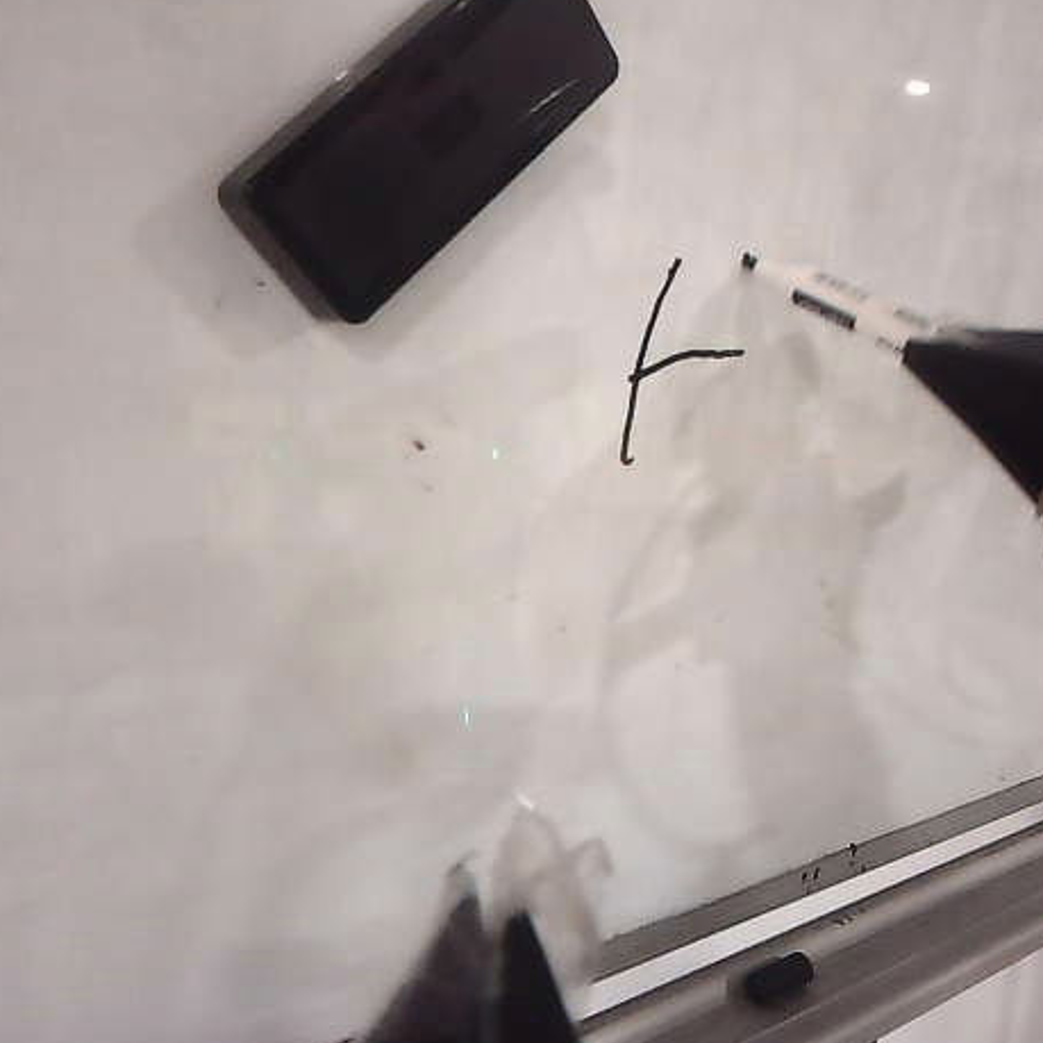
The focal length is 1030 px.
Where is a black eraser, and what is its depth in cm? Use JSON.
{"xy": [419, 137], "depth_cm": 29.4}
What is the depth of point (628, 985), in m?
0.471
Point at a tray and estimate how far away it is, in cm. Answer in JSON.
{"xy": [973, 889], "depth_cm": 59.7}
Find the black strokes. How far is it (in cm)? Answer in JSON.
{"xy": [637, 376], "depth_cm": 39.3}
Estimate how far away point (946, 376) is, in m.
0.348
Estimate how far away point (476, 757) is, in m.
0.393
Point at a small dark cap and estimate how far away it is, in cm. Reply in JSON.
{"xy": [778, 978], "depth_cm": 49.5}
